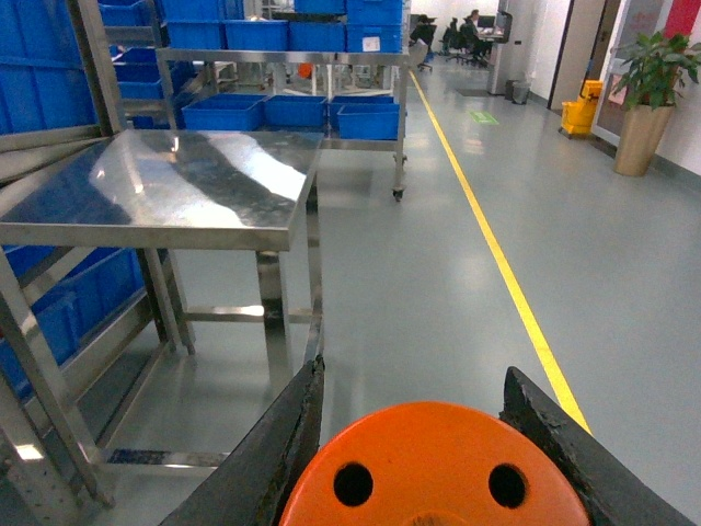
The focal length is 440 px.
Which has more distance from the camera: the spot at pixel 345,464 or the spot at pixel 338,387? the spot at pixel 338,387
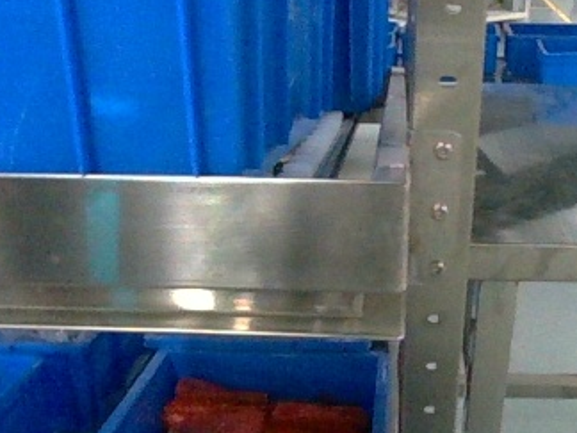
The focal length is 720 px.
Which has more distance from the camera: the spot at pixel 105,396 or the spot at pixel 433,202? the spot at pixel 105,396
